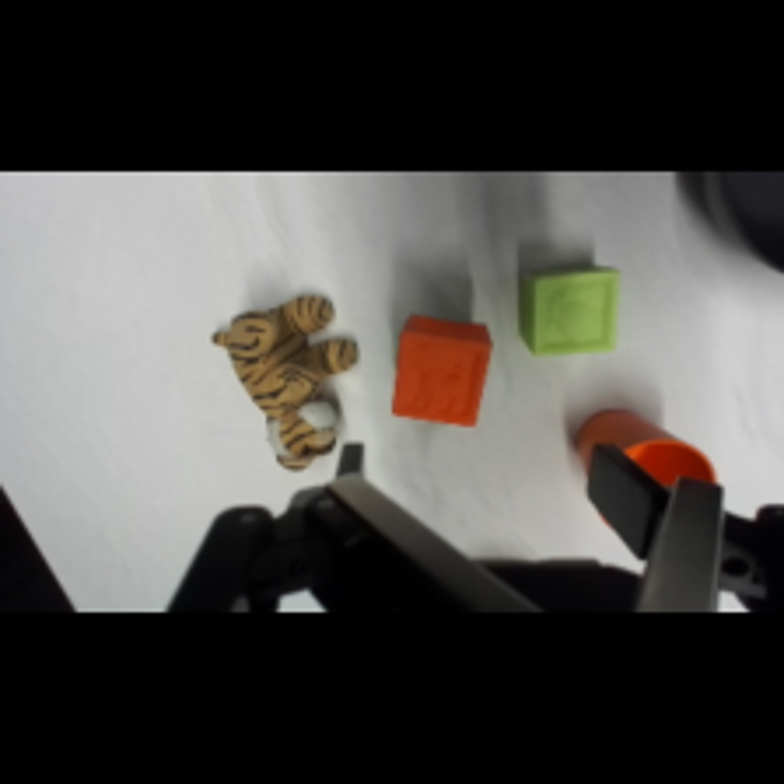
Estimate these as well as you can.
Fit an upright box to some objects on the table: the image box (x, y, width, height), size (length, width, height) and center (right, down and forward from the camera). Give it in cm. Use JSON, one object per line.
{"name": "green block", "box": [522, 270, 98, 87], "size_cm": [5.9, 5.8, 4.9], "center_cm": [12.4, -6.0, 31.0]}
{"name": "red block", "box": [392, 315, 102, 112], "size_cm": [6.9, 6.3, 6.2], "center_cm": [3.8, -2.1, 32.6]}
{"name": "tiger plush toy", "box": [214, 298, 143, 171], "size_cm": [12.2, 8.2, 7.5], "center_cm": [-6.8, -0.9, 33.5]}

